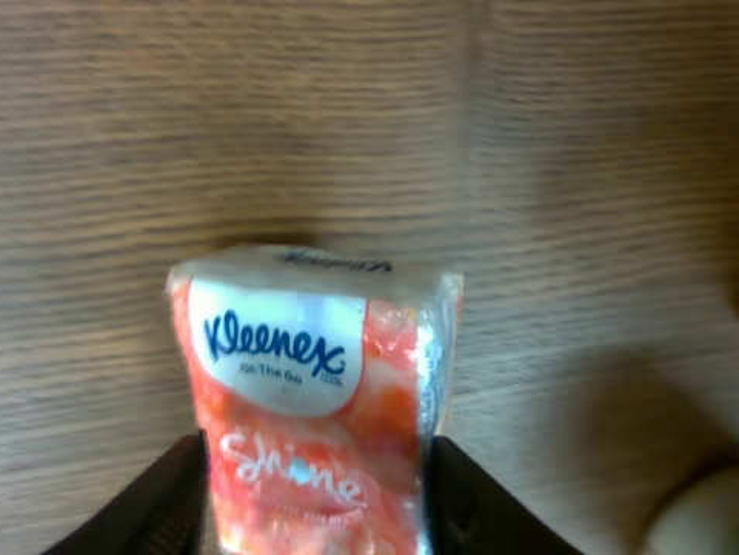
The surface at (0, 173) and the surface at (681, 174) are 17.3 cm apart.
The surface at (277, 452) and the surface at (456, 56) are 9.5 cm apart.
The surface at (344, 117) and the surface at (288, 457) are 7.3 cm apart.
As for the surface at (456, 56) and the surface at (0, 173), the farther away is the surface at (456, 56).
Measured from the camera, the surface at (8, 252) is 9.8 cm away.
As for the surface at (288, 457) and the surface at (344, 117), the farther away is the surface at (344, 117).
